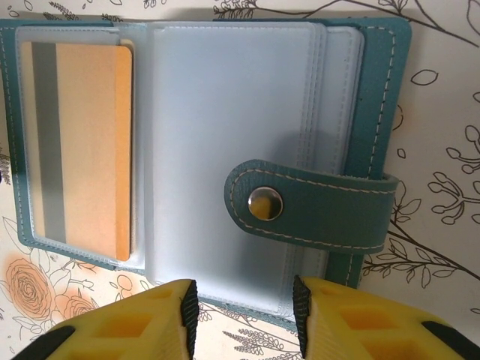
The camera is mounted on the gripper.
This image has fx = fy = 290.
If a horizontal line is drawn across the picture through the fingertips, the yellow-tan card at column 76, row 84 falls above it.
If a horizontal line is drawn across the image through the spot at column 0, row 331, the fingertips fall above it.
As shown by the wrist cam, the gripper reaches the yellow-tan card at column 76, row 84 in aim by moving up.
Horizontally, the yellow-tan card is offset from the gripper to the left.
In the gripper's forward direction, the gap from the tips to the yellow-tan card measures 0.048 metres.
